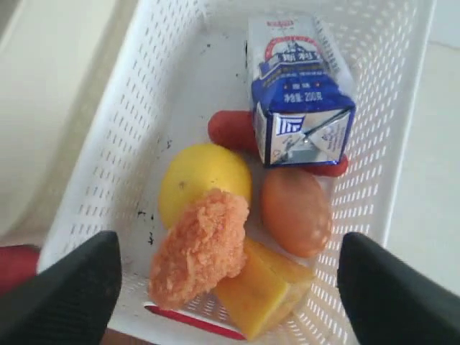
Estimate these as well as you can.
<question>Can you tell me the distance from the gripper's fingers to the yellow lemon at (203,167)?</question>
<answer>roughly 3.3 inches</answer>
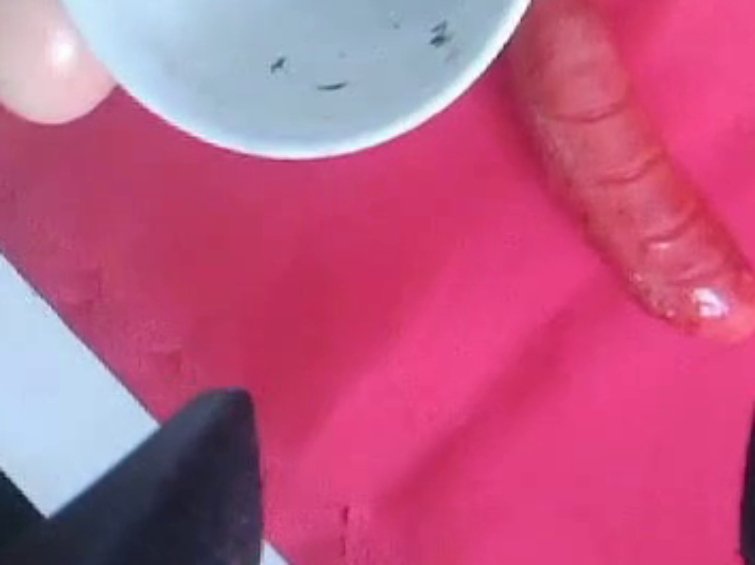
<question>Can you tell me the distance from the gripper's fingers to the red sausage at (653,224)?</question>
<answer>roughly 4.9 inches</answer>
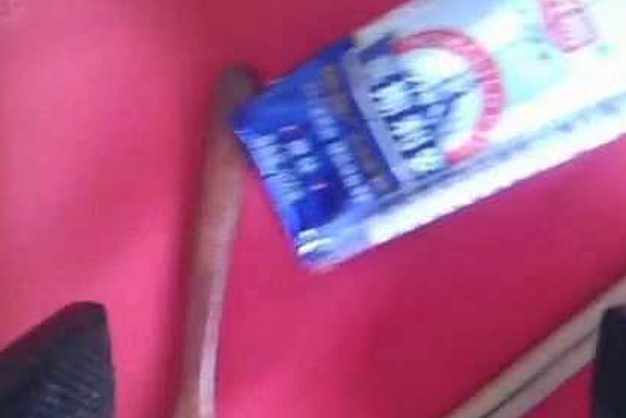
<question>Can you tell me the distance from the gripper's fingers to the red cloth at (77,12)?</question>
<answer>roughly 6.4 inches</answer>
